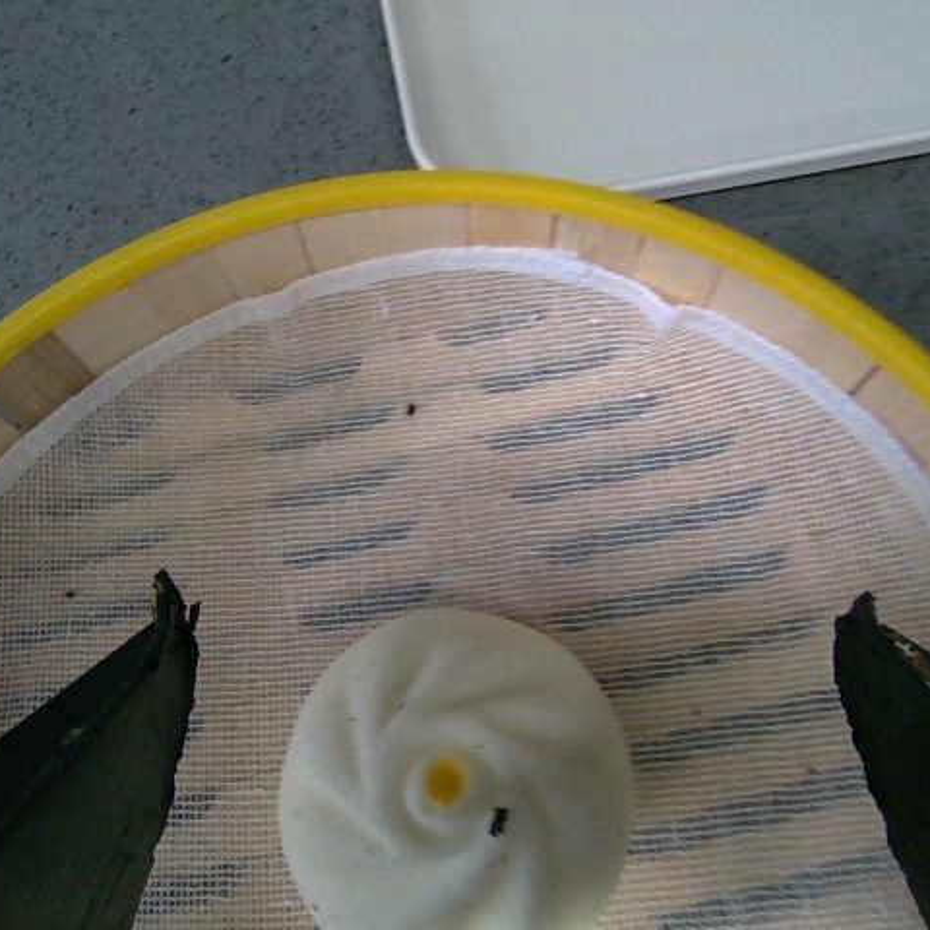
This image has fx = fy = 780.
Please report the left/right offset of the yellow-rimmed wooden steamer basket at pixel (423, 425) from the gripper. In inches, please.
Looks like 0.5 inches left.
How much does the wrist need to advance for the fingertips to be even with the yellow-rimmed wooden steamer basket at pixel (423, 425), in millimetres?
About 74 millimetres, forward only.
